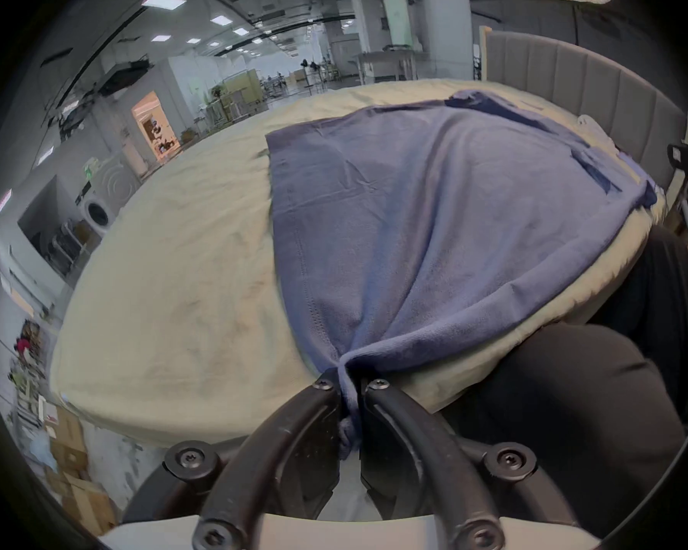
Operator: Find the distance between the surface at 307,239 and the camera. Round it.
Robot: Looking through the camera, the surface at 307,239 is about 17 centimetres away.
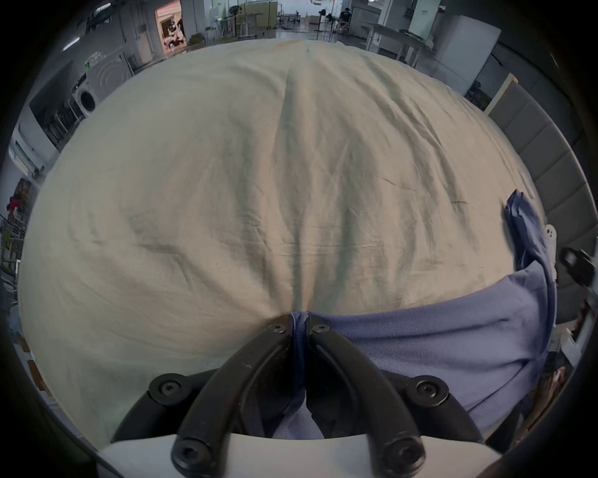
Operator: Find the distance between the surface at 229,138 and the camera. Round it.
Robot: Looking through the camera, the surface at 229,138 is about 13 centimetres away.
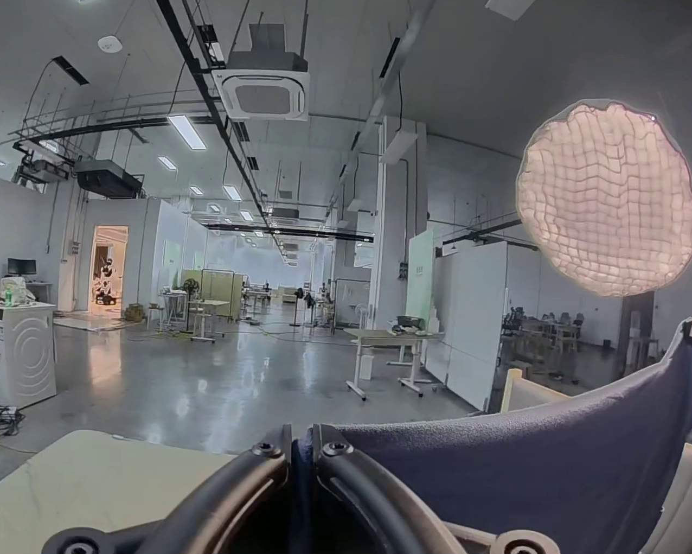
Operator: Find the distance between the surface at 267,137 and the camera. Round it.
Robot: Looking through the camera, the surface at 267,137 is about 747 centimetres away.
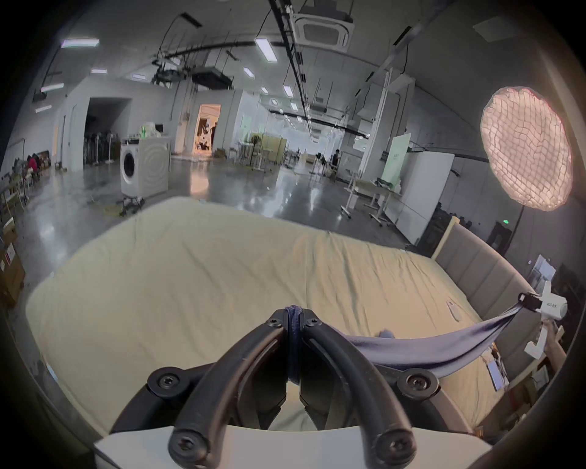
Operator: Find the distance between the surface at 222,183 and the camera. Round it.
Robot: Looking through the camera, the surface at 222,183 is about 327 centimetres away.
